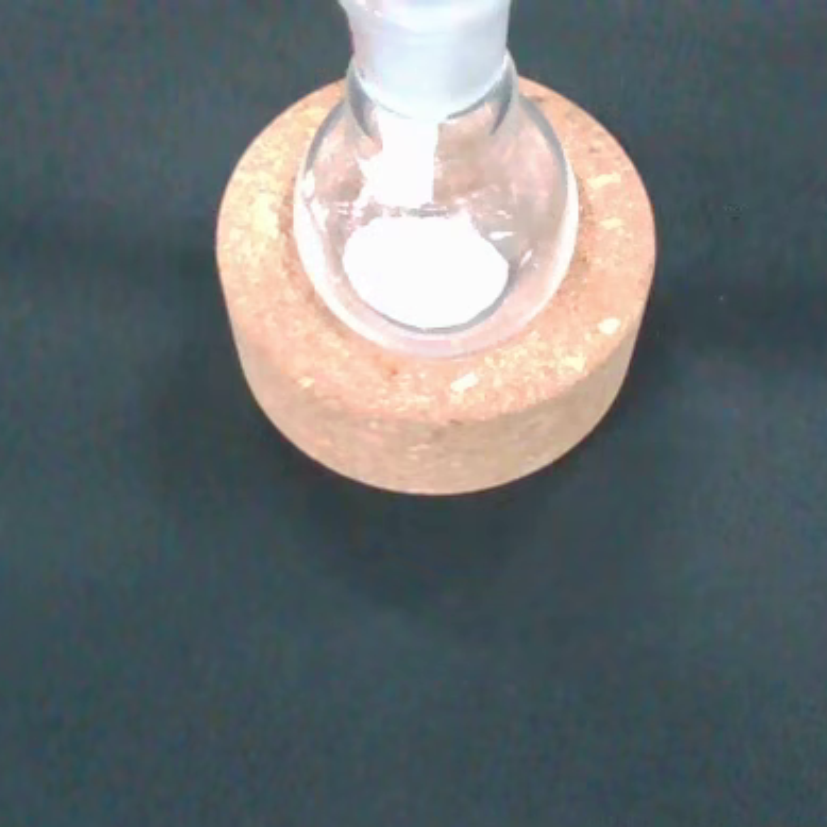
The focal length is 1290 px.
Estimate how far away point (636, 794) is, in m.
0.22
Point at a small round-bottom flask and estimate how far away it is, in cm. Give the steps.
Pixel: (434, 190)
Edges: (298, 178), (572, 178)
Apparent span = 572 − 298 = 274 px
Real span ≈ 4.7 cm
Distance = focal length × real span ÷ apparent span = 1290 × 4.7 ÷ 274 = 22.1 cm
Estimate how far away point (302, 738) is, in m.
0.22
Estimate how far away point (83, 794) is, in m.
0.22
